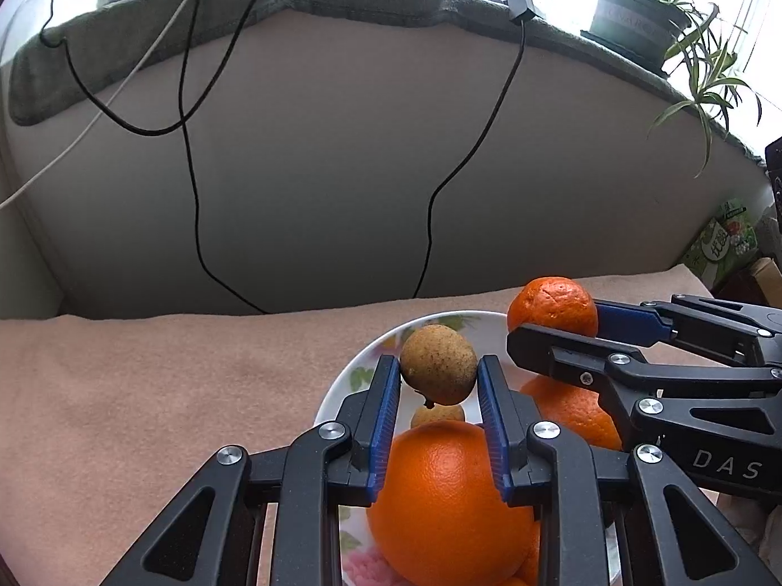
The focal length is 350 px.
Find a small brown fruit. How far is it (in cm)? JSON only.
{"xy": [438, 360], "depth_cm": 11.1}
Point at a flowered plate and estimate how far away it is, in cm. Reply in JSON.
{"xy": [356, 557], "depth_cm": 10.0}
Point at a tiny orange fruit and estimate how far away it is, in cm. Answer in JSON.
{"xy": [553, 302], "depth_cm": 13.5}
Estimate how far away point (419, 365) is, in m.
0.112
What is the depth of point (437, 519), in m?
0.092
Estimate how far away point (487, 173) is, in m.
0.338
